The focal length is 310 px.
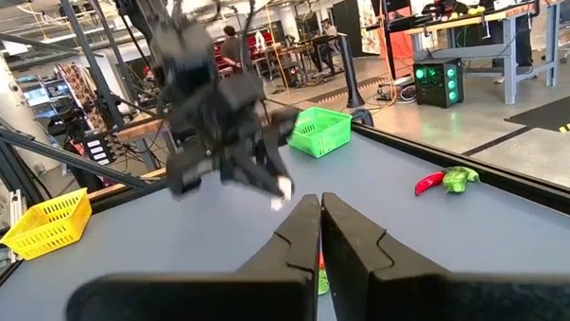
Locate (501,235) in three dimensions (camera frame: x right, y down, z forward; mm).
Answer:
(222, 76, 310)

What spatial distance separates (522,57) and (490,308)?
11.818 feet

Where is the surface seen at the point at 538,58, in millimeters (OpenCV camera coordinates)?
(2536, -1022, 3010)

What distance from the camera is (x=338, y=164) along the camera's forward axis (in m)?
0.60

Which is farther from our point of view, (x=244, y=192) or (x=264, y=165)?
(x=244, y=192)

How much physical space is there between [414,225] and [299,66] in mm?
4387

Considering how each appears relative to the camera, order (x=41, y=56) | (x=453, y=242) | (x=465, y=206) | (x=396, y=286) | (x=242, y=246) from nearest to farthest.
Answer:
(x=396, y=286) → (x=453, y=242) → (x=465, y=206) → (x=242, y=246) → (x=41, y=56)

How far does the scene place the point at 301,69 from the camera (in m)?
4.50

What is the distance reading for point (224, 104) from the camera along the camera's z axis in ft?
1.14

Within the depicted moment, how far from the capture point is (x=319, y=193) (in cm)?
51.7

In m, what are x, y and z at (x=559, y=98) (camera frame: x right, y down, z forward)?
(2.197, -0.492, 2.413)

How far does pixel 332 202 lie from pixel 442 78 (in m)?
3.21

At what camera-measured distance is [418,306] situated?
0.131 feet

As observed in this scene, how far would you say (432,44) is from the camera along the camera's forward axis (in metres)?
3.27

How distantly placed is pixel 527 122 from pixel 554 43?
3.416ft

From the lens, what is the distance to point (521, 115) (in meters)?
2.31

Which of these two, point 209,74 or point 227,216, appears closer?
point 209,74

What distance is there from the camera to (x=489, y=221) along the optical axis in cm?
33.5

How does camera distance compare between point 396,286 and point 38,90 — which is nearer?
point 396,286

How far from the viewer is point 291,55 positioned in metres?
4.52

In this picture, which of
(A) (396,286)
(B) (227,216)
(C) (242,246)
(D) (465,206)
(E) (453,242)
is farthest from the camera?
(B) (227,216)

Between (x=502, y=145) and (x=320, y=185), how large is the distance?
197.5 centimetres

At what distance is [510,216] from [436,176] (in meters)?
0.11
